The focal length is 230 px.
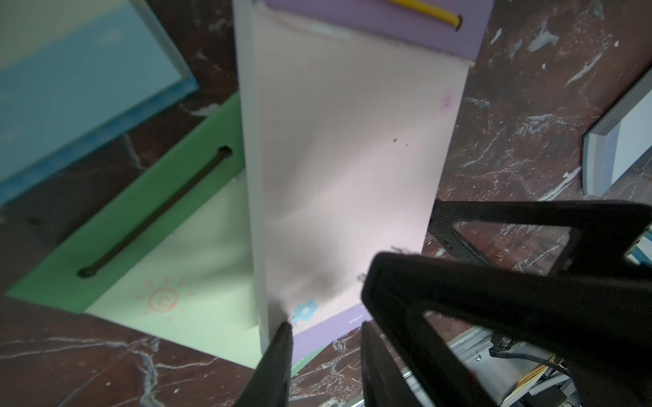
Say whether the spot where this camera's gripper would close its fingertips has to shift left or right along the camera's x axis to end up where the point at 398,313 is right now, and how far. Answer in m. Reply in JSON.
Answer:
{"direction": "right", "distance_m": 0.018}

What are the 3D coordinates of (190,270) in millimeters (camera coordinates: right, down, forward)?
(-54, 25, 91)

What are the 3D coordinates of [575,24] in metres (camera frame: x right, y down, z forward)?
(0.149, -0.100, 0.136)

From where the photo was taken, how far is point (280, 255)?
8.0cm

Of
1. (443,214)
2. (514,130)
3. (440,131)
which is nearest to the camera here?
(440,131)

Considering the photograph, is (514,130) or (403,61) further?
(514,130)

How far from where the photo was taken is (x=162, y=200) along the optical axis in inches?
2.85

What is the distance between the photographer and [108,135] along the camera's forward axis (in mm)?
74

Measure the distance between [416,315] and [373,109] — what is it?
60 mm

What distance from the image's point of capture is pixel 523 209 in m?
0.105

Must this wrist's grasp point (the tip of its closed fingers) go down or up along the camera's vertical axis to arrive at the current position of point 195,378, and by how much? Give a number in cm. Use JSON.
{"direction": "down", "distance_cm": 5.2}

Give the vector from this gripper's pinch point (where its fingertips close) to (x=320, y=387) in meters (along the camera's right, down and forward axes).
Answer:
(-0.005, 0.108, 0.114)

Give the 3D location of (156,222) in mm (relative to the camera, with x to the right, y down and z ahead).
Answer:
(-55, 6, 75)

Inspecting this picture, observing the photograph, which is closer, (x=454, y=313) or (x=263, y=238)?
(x=454, y=313)

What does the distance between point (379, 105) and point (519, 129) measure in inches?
5.63

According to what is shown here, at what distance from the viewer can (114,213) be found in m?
0.069

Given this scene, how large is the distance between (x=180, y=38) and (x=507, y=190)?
0.232 metres

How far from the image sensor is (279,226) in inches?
2.99

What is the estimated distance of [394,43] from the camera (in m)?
0.072

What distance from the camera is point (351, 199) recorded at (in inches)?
3.43

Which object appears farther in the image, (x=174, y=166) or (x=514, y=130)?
(x=514, y=130)

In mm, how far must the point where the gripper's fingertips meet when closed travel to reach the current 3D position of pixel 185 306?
60

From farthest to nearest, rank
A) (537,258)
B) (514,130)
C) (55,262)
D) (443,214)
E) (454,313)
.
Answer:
(537,258) > (514,130) > (443,214) > (55,262) > (454,313)

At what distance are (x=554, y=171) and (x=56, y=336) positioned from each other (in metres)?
0.346

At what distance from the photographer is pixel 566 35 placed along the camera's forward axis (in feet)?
0.448

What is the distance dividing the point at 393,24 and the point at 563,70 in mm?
163

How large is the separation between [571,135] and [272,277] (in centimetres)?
25.9
